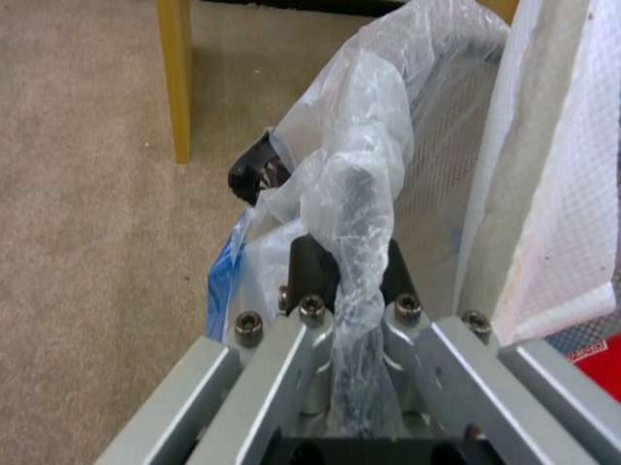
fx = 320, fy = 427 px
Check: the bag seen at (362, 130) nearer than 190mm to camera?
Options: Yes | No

Yes

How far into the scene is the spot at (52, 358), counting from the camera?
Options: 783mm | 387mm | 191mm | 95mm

387mm

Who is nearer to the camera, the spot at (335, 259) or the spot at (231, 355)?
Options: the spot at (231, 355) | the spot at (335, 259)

the spot at (231, 355)

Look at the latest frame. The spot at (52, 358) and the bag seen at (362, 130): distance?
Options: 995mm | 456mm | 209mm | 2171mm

456mm

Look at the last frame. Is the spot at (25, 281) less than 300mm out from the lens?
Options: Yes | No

No

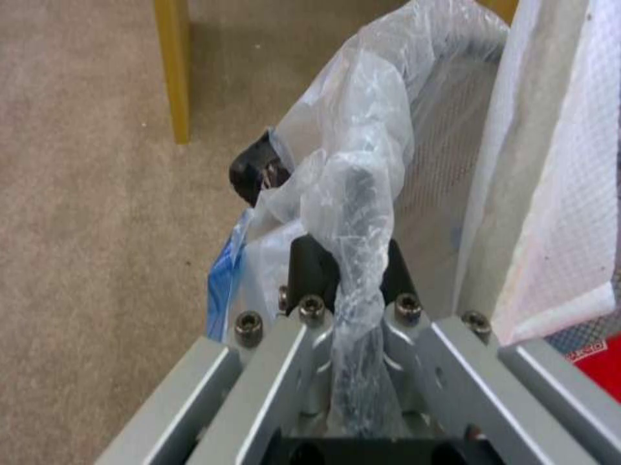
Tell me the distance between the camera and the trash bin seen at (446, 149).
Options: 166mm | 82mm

166mm

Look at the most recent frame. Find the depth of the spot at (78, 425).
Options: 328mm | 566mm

328mm

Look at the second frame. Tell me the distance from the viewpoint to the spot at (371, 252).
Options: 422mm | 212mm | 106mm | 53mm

106mm

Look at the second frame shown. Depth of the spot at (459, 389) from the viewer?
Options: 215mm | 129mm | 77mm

77mm

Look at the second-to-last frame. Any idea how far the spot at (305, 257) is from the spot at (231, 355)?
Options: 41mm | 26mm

41mm

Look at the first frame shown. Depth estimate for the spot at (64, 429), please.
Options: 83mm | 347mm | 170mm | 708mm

347mm

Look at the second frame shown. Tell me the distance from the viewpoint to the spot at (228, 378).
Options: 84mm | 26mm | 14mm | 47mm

84mm

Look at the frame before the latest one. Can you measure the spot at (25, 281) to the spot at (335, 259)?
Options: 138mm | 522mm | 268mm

522mm

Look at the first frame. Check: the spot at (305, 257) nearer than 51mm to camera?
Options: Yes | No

No

